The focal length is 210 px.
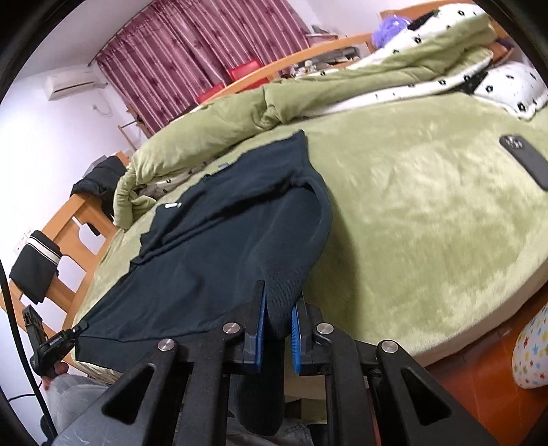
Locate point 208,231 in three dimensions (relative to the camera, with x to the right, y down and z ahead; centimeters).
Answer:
(-13.1, -0.3, 38.2)

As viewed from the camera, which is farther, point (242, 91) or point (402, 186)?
point (242, 91)

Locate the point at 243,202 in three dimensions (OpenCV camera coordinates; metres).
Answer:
(-0.062, -0.055, 0.365)

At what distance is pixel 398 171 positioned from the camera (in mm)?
255

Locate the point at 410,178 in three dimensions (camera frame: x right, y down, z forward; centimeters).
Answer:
(17.6, -7.3, 23.4)

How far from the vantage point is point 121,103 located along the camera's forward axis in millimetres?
1837

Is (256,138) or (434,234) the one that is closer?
(434,234)

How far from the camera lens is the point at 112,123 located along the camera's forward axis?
1.72m

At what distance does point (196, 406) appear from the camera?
0.04 metres

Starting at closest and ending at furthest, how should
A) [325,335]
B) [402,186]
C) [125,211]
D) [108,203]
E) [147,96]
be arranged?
1. [325,335]
2. [402,186]
3. [125,211]
4. [108,203]
5. [147,96]

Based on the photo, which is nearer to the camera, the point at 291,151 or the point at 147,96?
the point at 291,151

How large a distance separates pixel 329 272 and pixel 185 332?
18.8 centimetres

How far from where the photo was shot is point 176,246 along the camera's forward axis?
41.2 centimetres

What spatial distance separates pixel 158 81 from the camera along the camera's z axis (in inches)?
68.90

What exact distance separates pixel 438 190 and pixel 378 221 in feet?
0.30

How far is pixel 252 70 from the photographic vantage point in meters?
1.72

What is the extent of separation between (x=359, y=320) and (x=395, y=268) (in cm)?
5.9

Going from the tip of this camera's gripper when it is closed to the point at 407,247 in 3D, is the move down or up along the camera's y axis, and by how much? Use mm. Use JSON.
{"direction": "up", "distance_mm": 23}

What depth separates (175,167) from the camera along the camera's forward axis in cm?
76.8

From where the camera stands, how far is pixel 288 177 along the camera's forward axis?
1.143ft

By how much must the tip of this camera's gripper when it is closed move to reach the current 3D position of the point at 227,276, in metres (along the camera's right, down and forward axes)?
(-0.068, 0.021, 0.143)

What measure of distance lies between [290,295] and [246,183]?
32.4cm

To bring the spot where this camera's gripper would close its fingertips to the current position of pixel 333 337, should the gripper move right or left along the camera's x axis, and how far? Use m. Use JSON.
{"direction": "right", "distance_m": 0.020}

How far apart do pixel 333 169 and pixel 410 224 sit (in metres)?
0.18

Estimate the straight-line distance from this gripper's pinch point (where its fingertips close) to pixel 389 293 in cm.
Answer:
10.7

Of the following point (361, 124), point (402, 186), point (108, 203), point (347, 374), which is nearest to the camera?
point (347, 374)

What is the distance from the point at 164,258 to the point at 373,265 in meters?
0.40
